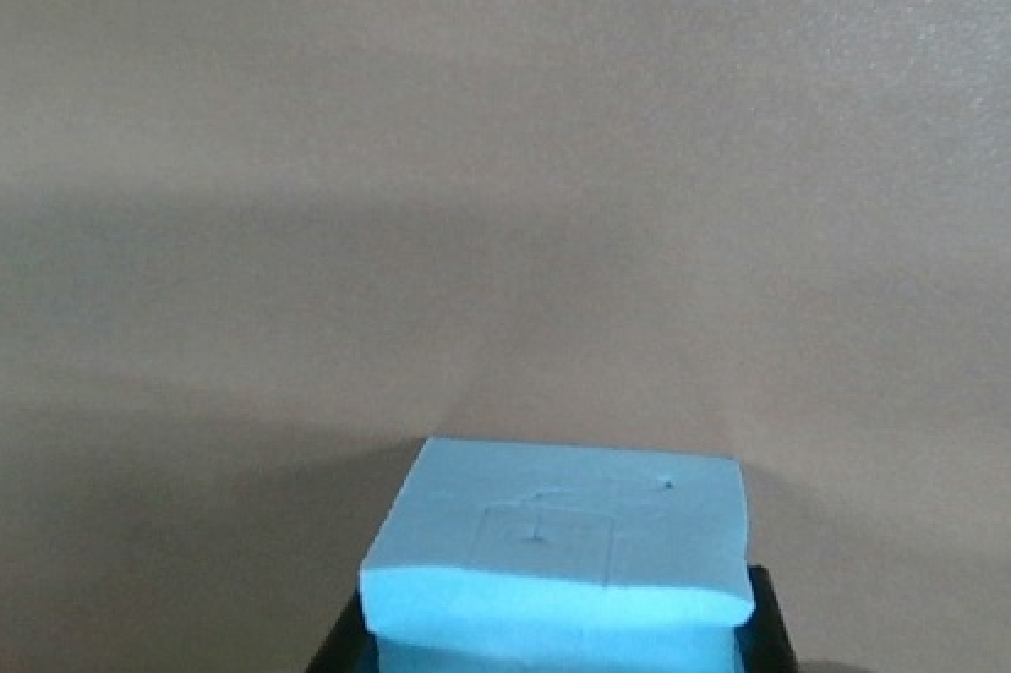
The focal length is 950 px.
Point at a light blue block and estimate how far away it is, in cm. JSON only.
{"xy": [559, 595], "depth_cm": 12.8}
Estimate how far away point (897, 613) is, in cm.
19.2
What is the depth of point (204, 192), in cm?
17.9
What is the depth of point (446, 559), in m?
0.132
